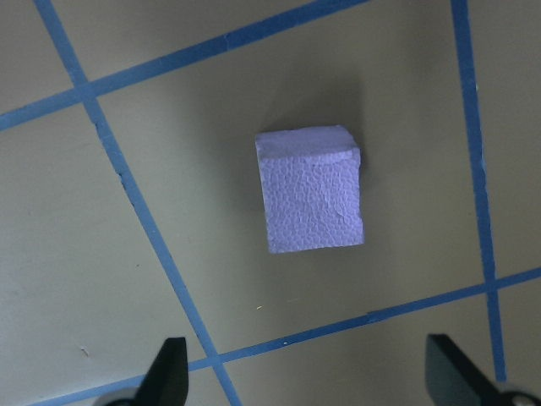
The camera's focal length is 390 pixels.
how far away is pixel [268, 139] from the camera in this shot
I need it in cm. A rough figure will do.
The camera is 25 cm from pixel [268, 139].
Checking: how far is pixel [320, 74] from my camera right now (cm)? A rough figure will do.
Looks like 25 cm.
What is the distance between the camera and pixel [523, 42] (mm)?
Looks like 246 mm.
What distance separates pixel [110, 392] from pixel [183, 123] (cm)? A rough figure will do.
Around 26 cm, point to point.
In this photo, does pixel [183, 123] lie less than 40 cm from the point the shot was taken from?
Yes.
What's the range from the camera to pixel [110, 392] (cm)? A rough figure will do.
It's about 35 cm away.
